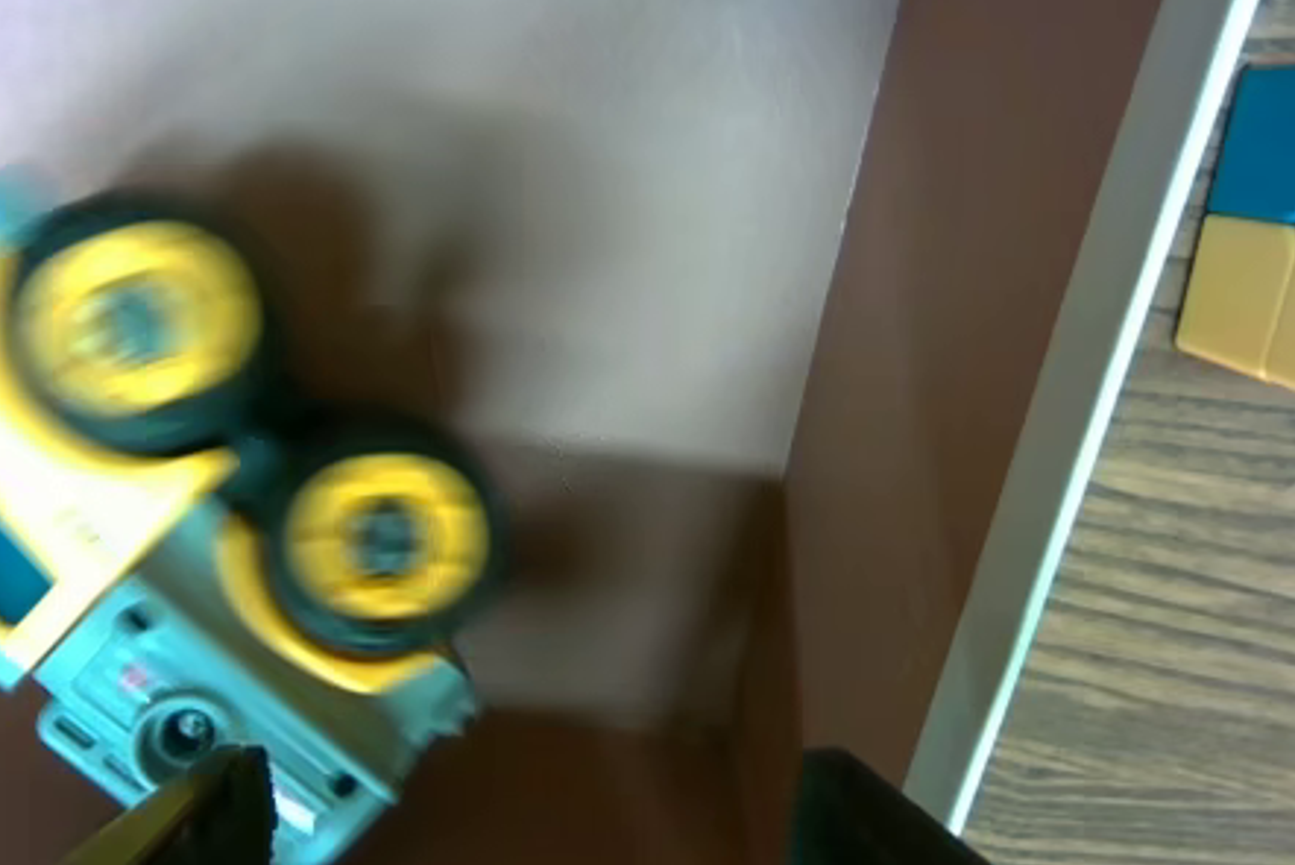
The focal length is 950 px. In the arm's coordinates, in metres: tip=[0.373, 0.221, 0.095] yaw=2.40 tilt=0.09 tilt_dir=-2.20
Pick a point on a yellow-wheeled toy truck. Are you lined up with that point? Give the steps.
Yellow-wheeled toy truck: pixel (191, 543)
Spot straight below the gripper: (521, 459)
Error right in the image ≈ -0.044 m
Error up in the image ≈ 0.010 m, after correcting for the viewing angle (in raw pixels, the point is below the landing spot)
Image right, in the arm's axes = (cos(yaw), sin(yaw)) = (cos(2.40), sin(2.40)) = (-0.737, 0.675)
Image up, in the arm's axes = (-sin(yaw), cos(yaw)) = (-0.675, -0.737)
Move = error right · image right + error up · image up = -0.044 · (-0.737, 0.675) + 0.010 · (-0.675, -0.737) = (0.026, -0.037) m
Goal = tip + move = (0.373, 0.221) + (0.026, -0.037) = (0.399, 0.184) m
Distance to move = √(0.026² + (-0.037)²) = 0.045 m
Lined up (within 0.02 m)? 0.045 ≥ 0.02, so no
